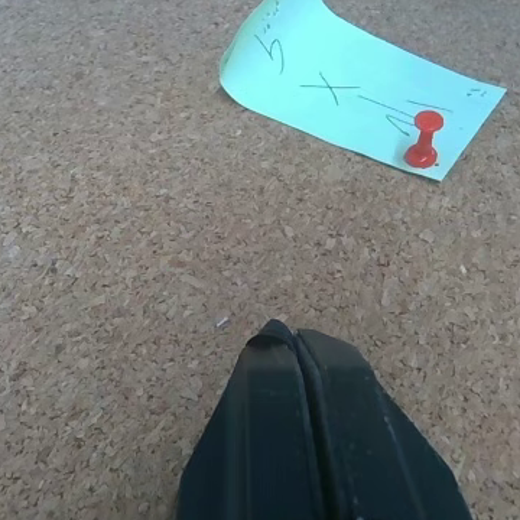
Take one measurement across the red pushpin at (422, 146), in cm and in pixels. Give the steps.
Physical size ≈ 1.4 cm
Opposite edges: (418, 166), (432, 110)
Size in pixels = √((432 − 418)² + (166 − 110)²) = 58 px
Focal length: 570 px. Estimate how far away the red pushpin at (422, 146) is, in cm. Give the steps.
Distance = focal length × physical size / size in pixels = 570 × 1.4 / 58 = 13.8 cm
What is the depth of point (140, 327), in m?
0.111
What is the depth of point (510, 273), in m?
0.122
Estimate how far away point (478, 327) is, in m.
0.113
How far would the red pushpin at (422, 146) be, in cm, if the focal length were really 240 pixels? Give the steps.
Distance = focal length × physical size / size in pixels = 240 × 1.4 / 58 = 5.8 cm
